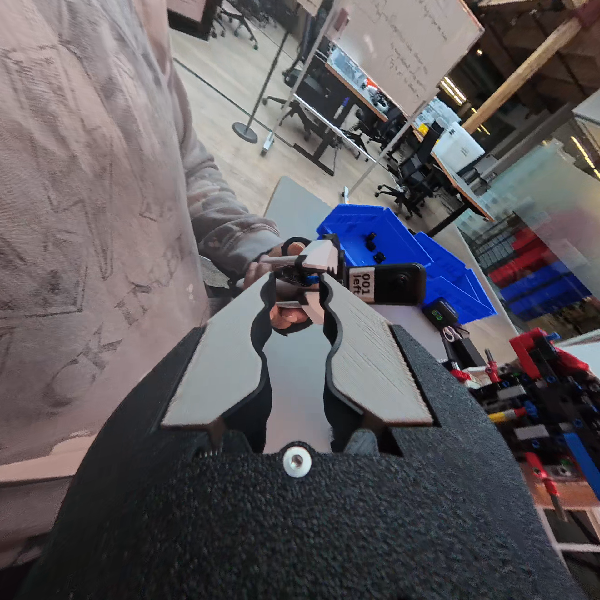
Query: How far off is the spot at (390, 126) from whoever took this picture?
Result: 3.59 m
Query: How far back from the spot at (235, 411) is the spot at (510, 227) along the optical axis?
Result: 4.58 m
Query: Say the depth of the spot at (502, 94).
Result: 4.13 m
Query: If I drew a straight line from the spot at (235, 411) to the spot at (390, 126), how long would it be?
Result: 4.52 m
